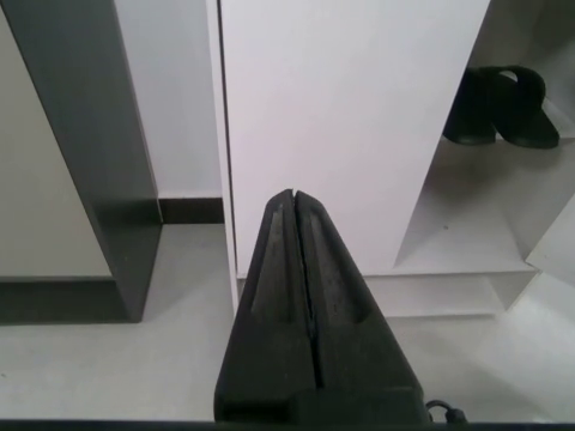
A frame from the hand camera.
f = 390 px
Given pixel (135, 217) and the black slippers at (503, 89), return the one farther from the camera.
[A] the black slippers at (503, 89)
[B] pixel (135, 217)
=> [B]
Would pixel (22, 41) be more than 15cm from the camera in this shot?
[A] No
[B] Yes
=> [B]
what is distance of pixel (103, 87) to the camera
[A] 178.2cm
[B] 324.3cm
[C] 97.9cm
[D] 53.8cm
=> [D]
I want to know how far pixel (442, 244) is from the camera.
[A] 66.6cm
[B] 39.8cm
=> [A]
100cm: is pixel (453, 256) farther than that from the camera?
[A] Yes
[B] No
=> [B]
how far between the black slippers at (503, 89) and pixel (135, 217)
[A] 461.8cm
[B] 61.6cm
[C] 236.0cm
[D] 120.6cm
=> [B]
Please report the distance between the lens and pixel (528, 156).
[A] 65.3cm
[B] 125.1cm
[C] 239.6cm
[D] 34.1cm
=> [A]
the depth at pixel (138, 376)?
[A] 93.3cm
[B] 214.5cm
[C] 61.5cm
[D] 141.5cm
=> [C]
